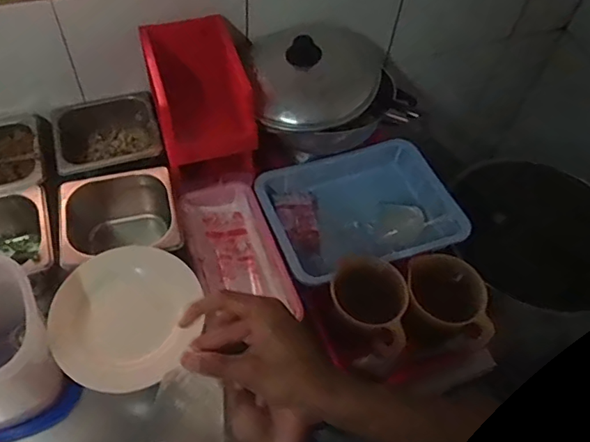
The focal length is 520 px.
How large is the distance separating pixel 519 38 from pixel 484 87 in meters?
0.154

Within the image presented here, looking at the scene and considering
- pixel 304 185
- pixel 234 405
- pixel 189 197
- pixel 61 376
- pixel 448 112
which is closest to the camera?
pixel 234 405

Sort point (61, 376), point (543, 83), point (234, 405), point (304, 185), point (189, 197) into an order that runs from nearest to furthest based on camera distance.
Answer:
point (234, 405) → point (61, 376) → point (189, 197) → point (304, 185) → point (543, 83)

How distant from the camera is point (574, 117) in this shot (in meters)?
1.153

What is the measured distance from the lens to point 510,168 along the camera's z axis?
3.708 ft

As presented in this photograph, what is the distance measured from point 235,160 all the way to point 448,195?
0.349 meters

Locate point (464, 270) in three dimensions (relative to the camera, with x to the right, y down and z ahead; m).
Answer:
(0.229, 0.067, 0.722)

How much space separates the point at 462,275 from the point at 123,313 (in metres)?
0.457

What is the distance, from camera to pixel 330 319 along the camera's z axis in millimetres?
746

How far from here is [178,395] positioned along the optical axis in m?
0.465

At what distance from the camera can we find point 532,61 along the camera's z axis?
1.118m

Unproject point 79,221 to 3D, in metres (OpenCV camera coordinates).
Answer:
(-0.356, 0.000, 0.835)

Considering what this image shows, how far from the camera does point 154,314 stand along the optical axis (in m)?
0.654

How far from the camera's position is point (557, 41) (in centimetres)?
104.0

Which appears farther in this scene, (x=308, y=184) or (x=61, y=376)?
(x=308, y=184)

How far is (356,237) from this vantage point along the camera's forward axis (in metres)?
0.866

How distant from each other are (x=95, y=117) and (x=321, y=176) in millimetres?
461

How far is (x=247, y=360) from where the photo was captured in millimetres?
434

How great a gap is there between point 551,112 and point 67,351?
1.083 metres

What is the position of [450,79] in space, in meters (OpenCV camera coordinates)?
(0.358, -0.330, 1.228)

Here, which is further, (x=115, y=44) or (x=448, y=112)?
(x=448, y=112)

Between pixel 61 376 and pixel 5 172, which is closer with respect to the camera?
pixel 61 376

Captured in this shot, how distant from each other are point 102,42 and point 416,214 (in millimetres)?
593
